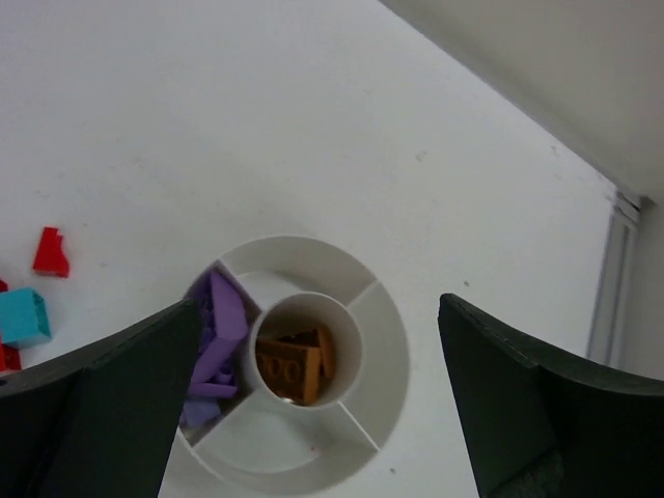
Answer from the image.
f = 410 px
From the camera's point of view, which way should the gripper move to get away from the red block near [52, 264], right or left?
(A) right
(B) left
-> (A)
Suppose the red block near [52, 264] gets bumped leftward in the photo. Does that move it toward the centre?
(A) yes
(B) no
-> (B)
